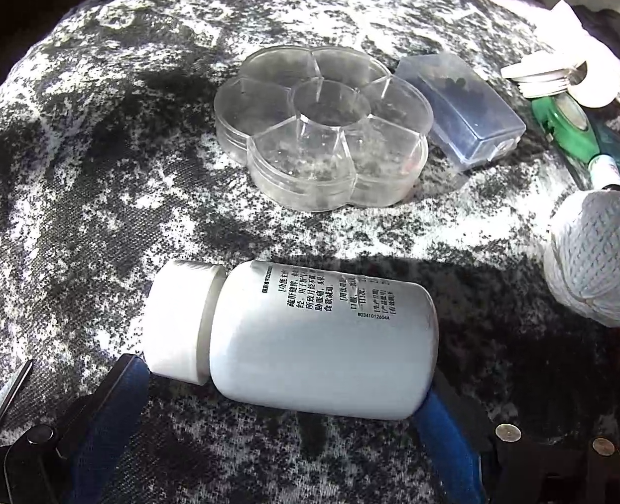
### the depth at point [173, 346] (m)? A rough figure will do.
about 0.08 m

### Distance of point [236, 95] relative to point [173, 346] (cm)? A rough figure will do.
about 11 cm

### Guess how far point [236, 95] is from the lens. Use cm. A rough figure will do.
about 14 cm

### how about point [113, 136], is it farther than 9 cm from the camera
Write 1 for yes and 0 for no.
1

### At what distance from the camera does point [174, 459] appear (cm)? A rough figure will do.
about 9 cm

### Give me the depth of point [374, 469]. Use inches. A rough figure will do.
about 4 in

